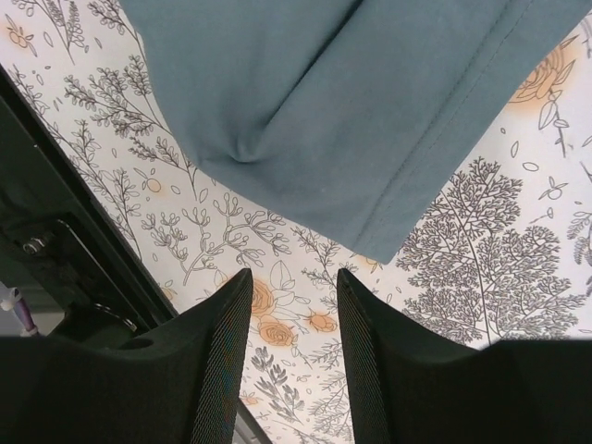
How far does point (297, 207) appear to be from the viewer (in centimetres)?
20.2

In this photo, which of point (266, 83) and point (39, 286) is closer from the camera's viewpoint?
point (266, 83)

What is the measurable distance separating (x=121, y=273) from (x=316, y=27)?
21.7 centimetres

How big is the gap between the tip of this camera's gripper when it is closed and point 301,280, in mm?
89

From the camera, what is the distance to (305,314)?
0.254 meters

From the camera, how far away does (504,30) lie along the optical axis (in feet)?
0.460

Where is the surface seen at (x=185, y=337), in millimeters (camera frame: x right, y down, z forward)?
(-23, 23, 77)

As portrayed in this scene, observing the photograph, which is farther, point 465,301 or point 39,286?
point 39,286

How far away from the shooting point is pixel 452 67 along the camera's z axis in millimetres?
151

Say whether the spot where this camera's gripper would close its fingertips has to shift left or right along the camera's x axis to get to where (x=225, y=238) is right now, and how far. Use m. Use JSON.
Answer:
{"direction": "left", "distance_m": 0.043}

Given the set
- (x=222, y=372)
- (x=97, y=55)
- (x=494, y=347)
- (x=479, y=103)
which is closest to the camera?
(x=494, y=347)

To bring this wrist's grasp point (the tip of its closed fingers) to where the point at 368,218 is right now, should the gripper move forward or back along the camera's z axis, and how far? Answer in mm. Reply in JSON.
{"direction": "forward", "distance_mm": 48}

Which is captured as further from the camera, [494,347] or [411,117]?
[411,117]

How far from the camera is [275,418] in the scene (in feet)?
1.132

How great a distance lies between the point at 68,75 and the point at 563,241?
0.270 m

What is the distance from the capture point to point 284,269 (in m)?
0.234

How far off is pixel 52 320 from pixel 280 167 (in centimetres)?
27.2

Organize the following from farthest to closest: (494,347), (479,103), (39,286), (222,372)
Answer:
(39,286), (479,103), (222,372), (494,347)

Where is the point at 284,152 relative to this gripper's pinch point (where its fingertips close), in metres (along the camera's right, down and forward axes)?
(-0.005, -0.057, 0.036)

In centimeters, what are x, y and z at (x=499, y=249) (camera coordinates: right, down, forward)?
(11.0, 1.3, 19.6)

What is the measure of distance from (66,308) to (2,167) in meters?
0.123

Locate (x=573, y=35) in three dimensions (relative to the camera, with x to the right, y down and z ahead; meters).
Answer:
(0.106, -0.073, 0.138)

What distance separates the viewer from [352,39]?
151 mm

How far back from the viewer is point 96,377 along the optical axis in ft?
0.134

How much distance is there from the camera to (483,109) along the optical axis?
158 mm

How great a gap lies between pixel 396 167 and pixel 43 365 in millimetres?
170

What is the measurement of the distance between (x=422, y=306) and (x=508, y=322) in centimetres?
5.3
